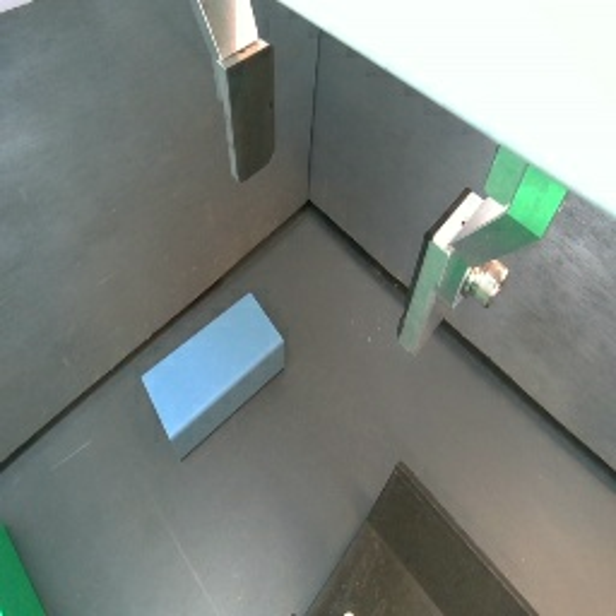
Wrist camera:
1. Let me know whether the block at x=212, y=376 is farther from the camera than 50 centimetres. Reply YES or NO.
NO
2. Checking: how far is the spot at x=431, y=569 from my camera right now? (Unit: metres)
0.237 metres
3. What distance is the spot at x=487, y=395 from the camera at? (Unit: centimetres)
31.3 centimetres
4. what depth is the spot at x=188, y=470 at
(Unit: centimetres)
28.2 centimetres
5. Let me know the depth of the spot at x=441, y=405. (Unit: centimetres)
30.8 centimetres
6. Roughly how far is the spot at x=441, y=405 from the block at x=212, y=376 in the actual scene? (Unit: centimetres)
18.4 centimetres
